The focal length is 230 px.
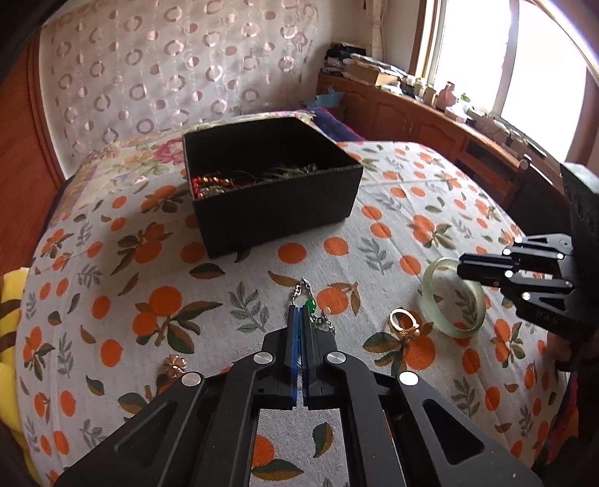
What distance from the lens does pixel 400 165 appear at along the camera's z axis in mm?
296

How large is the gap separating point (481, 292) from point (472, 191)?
0.22 metres

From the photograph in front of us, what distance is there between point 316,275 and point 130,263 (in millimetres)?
154

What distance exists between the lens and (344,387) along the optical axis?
0.209 feet

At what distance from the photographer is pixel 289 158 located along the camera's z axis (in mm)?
244

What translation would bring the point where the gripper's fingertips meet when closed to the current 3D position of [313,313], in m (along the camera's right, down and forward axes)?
(0.009, 0.003, 0.015)

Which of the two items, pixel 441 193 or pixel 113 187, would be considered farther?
pixel 113 187

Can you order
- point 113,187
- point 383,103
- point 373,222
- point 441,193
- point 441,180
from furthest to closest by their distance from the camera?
1. point 383,103
2. point 113,187
3. point 441,180
4. point 441,193
5. point 373,222

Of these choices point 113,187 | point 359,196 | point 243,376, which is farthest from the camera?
point 113,187

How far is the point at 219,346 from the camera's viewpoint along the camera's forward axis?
0.413ft

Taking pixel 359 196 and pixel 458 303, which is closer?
pixel 458 303

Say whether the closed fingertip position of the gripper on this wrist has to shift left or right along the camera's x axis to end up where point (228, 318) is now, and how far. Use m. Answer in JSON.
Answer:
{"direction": "left", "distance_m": 0.045}

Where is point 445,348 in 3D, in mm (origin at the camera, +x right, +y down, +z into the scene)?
(105, 67, 132)

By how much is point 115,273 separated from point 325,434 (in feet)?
0.63

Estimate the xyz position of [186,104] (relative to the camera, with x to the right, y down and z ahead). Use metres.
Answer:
(-0.921, -1.227, 1.421)

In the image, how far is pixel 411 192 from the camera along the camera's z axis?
251 mm

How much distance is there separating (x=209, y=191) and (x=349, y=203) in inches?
4.89

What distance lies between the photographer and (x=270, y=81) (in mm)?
1572

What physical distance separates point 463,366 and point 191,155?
0.30m

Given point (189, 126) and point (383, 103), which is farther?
point (383, 103)

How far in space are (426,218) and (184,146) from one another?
0.823 ft

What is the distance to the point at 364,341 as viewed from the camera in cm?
13.5

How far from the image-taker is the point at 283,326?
13.9 centimetres

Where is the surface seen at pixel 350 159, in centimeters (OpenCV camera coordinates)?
(4.1, -7.6, 17.0)

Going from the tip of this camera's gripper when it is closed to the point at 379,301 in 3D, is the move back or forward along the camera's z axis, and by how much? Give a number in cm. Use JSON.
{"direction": "forward", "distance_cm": 2.4}

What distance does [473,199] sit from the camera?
0.27 metres

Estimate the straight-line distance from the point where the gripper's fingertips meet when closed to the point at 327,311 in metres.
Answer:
0.03
